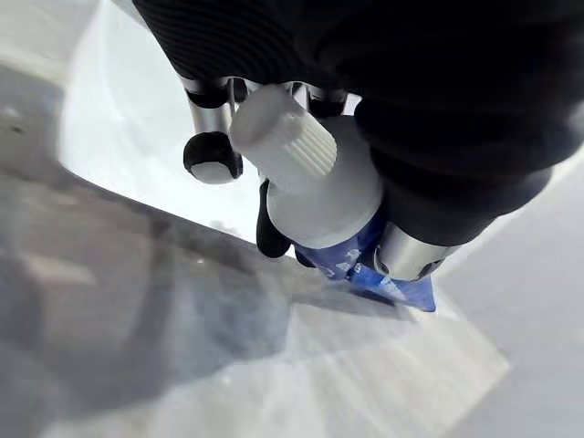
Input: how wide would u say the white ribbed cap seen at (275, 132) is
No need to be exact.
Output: about 2 cm
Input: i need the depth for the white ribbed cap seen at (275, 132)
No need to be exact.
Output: about 7 cm
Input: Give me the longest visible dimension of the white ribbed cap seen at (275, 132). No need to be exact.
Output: about 3 cm
